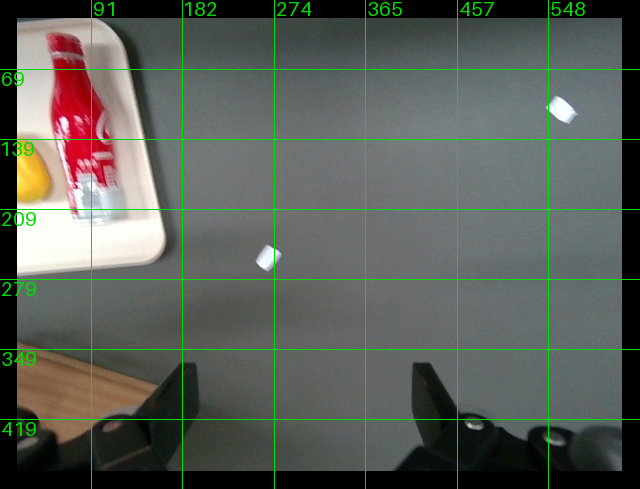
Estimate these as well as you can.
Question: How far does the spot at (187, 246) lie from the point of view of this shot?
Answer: Approx. 44.7 centimeters

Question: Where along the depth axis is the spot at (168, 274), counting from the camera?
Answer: Approx. 45.7 centimeters

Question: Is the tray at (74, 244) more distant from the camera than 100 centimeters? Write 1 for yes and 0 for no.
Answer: 0

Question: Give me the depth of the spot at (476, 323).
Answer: Approx. 47.4 centimeters

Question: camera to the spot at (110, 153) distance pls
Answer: Approx. 39.9 centimeters

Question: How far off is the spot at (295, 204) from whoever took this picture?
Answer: Approx. 43.3 centimeters

